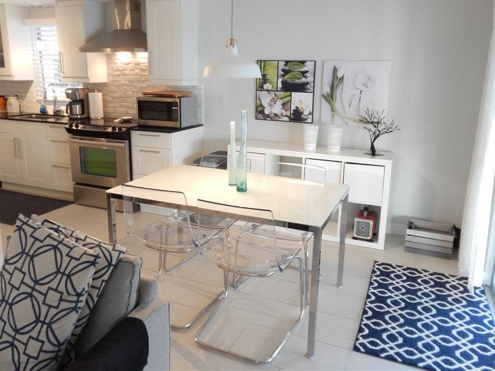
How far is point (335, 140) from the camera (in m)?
3.57
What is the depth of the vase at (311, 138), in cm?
374.5
